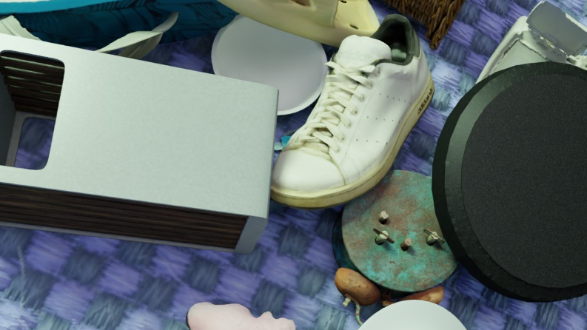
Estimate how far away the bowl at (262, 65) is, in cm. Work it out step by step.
Edges: (211, 48), (322, 88)
True span across the view ≈ 11.6 cm
Apparent span = √((322 - 211)² + (88 - 48)²) = 118 px
Focal length ≈ 680 px
Distance from the camera = focal length · true span / apparent span = 680 · 11.6 / 118 = 66.8 cm
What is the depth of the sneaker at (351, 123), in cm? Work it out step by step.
Edges: (407, 18), (292, 207)
True span across the view ≈ 20.4 cm
Apparent span = √((407 - 292)² + (207 - 18)²) = 221 px
Distance from the camera = focal length · true span / apparent span = 680 · 20.4 / 221 = 62.8 cm
